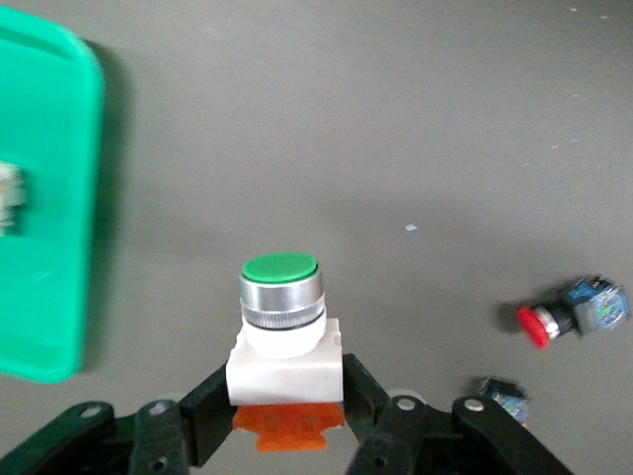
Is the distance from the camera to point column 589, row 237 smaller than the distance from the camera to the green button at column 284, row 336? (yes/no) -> no
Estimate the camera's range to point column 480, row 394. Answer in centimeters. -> 37.9 cm
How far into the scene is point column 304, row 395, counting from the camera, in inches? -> 4.9 in
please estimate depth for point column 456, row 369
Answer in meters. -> 0.377 m
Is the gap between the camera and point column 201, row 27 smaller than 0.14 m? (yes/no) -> no
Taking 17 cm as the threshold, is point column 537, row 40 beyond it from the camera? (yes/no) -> yes
